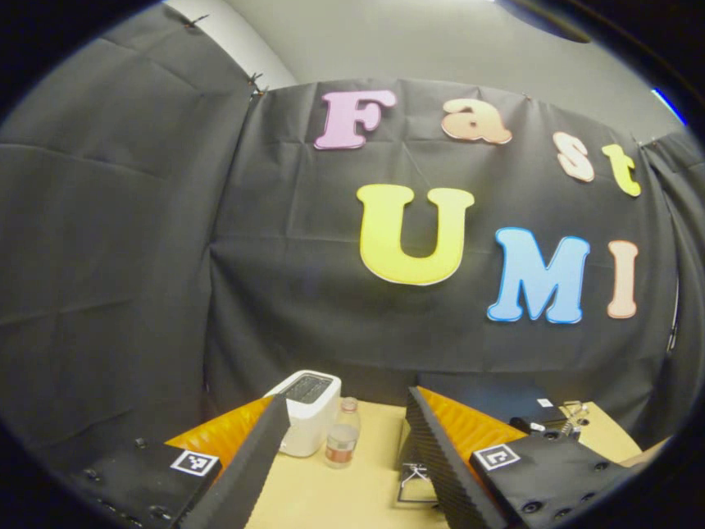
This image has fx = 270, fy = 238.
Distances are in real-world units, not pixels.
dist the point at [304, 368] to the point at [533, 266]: 85.8 centimeters.
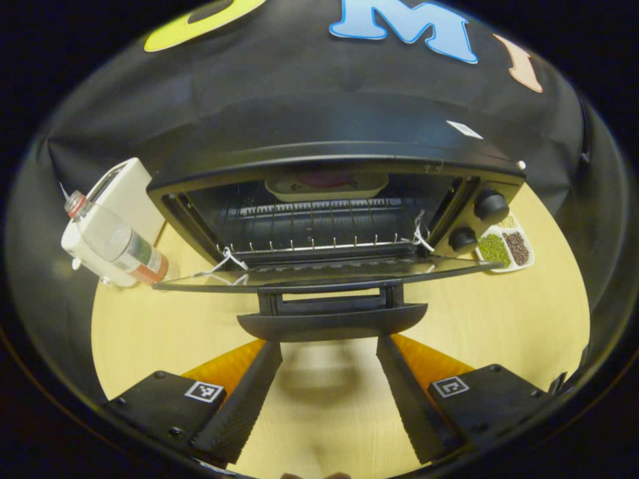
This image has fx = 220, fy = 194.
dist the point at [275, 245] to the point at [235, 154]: 16.8 centimeters.
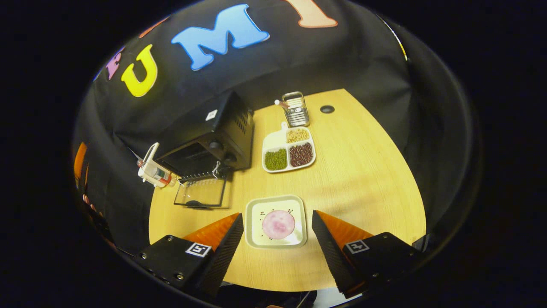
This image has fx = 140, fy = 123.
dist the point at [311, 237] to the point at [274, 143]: 34.4 centimeters.
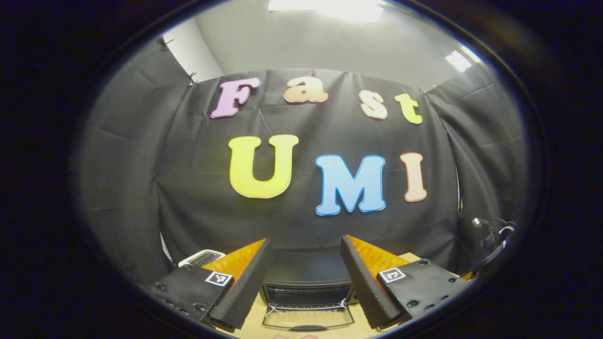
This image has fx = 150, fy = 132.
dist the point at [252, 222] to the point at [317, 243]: 33.3 centimeters.
